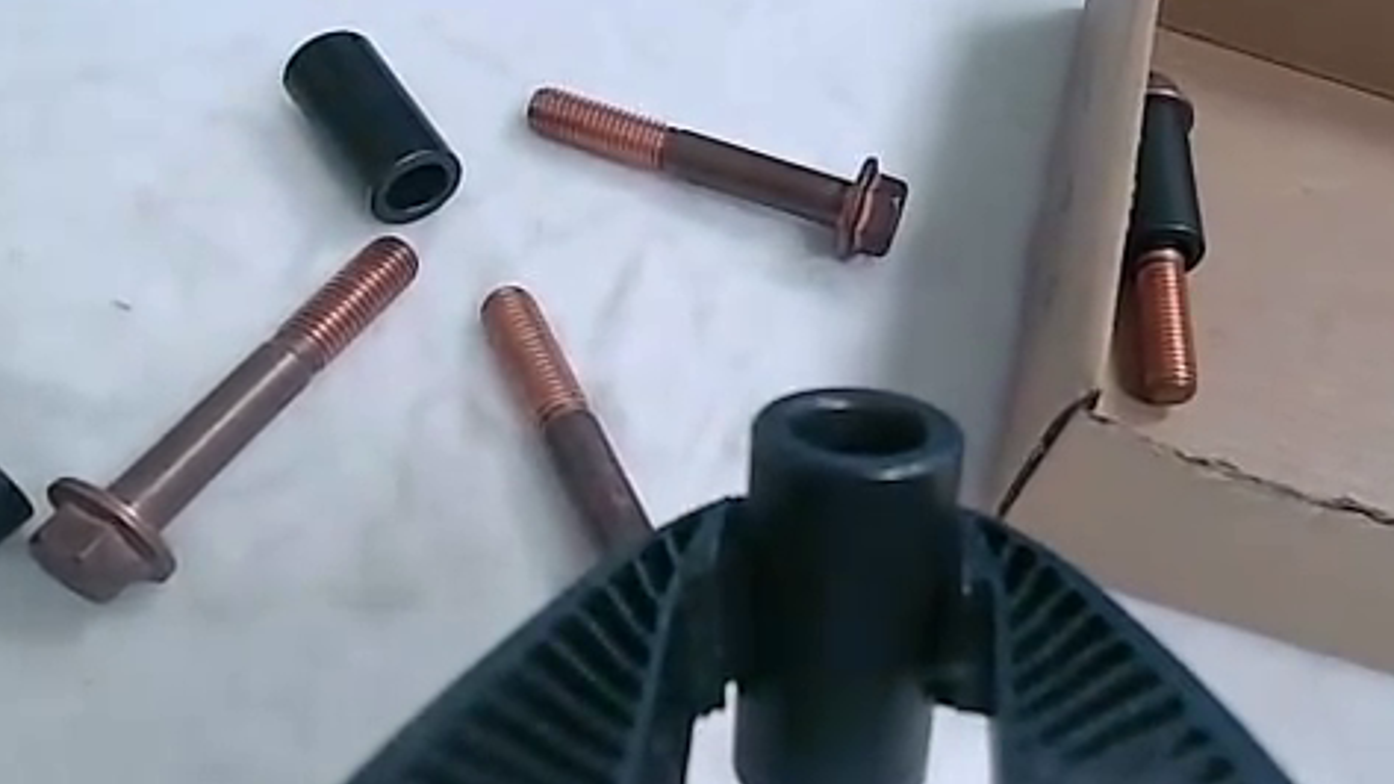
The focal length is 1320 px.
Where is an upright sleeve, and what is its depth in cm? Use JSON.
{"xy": [850, 649], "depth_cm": 12.1}
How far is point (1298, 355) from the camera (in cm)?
27.1
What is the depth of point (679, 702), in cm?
10.9
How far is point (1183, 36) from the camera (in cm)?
31.6
